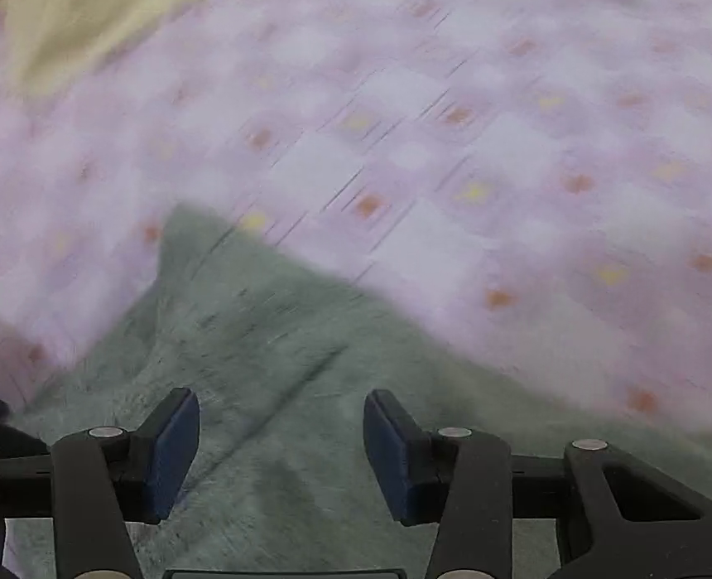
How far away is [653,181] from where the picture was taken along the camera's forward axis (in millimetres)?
296

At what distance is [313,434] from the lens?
0.22m

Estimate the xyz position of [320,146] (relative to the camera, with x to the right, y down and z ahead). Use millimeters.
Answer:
(-18, -75, 319)

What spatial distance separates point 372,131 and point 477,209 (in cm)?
7.4

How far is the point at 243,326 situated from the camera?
0.790 ft

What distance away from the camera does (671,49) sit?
361 millimetres

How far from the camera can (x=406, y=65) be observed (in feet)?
1.15

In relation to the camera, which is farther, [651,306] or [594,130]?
[594,130]

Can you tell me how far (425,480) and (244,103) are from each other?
0.973 feet

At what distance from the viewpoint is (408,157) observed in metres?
0.31

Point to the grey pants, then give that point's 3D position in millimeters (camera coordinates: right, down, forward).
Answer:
(289, 357), at (-25, 26, 233)

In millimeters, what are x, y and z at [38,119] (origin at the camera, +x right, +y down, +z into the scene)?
(-208, -112, 356)

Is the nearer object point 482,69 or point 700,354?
point 700,354

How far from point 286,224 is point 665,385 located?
18.9cm

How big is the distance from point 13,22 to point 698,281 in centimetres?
48.6

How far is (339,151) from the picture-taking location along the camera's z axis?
316mm

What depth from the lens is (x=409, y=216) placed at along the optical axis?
290mm

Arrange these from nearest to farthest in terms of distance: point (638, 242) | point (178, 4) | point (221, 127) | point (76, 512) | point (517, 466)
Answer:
point (76, 512)
point (517, 466)
point (638, 242)
point (221, 127)
point (178, 4)
